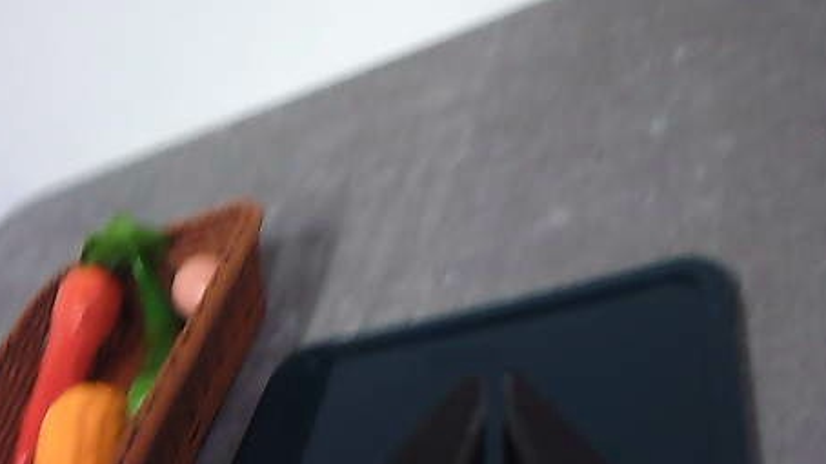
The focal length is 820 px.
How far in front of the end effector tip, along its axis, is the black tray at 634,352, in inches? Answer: 9 inches more.
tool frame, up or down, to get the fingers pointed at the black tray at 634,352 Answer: Move down.
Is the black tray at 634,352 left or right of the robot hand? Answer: Right, judging by the image.
